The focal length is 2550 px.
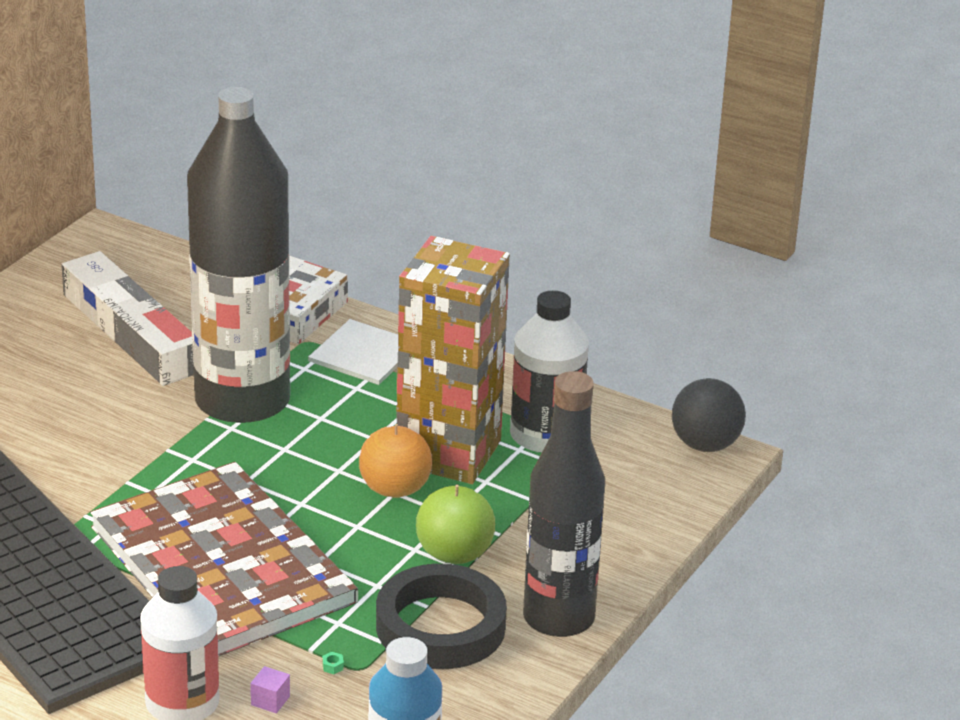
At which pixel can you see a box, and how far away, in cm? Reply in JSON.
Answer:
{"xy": [453, 353], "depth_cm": 218.0}

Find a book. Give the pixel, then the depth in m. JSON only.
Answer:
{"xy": [227, 553], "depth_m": 2.128}

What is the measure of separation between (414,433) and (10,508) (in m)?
0.351

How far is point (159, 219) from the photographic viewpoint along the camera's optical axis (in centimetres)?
429.4

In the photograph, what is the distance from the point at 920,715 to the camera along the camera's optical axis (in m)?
3.312

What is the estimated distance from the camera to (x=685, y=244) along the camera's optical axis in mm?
4284

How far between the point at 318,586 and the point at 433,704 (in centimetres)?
23.9

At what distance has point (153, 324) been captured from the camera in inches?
93.83

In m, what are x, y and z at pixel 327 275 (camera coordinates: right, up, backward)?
(-0.148, 0.082, -2.474)

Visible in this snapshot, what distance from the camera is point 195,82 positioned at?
470.9cm

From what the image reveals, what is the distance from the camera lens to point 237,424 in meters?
2.312

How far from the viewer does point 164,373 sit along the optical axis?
7.732 feet

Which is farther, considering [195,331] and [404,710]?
[195,331]

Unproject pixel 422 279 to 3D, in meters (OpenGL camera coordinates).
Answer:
(-0.048, 0.068, -2.154)

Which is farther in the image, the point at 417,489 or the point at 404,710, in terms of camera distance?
the point at 417,489

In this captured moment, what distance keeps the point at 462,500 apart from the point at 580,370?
7.83 inches

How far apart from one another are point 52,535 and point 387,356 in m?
0.405

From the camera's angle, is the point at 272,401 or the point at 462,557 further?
the point at 272,401

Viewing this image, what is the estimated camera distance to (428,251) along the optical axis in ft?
7.191
